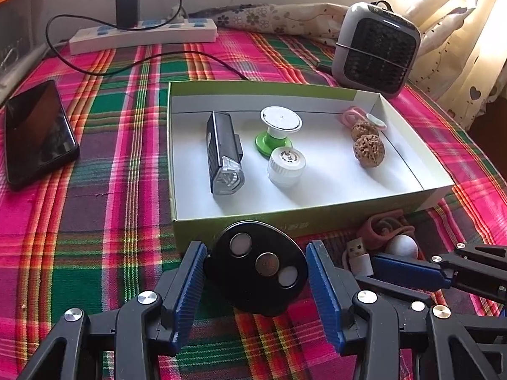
Of the white power strip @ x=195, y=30 and the black disc, is the black disc the one that isn't nearer the camera?
no

If columns are counted from the image's right edge, is the dark phone's column number minus the black disc's positive or negative?
positive

If you stood behind the camera looking the way it points, which hand would be on the side of the dark phone: right or left?
left

Which of the black disc or the dark phone would a ball rolled straight from the camera at constant speed hit first, if aimed at each in turn?
the black disc

